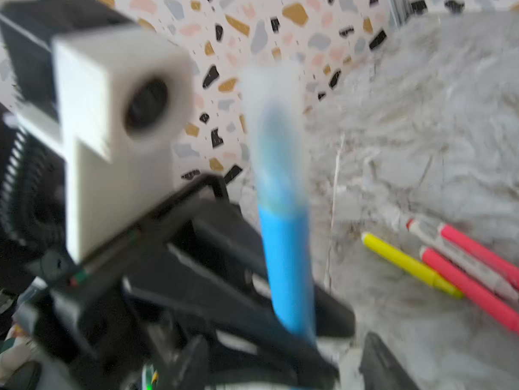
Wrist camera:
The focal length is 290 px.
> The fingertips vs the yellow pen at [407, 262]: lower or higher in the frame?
lower
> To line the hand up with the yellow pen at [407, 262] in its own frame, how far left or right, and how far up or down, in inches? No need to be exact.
5 inches to the right, then 5 inches down
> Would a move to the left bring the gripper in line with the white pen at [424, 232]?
no
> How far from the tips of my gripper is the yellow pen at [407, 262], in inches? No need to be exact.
10 inches
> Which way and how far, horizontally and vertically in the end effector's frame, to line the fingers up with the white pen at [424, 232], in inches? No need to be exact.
6 inches to the right, then 4 inches down
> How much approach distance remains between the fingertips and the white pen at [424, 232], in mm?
205 millimetres
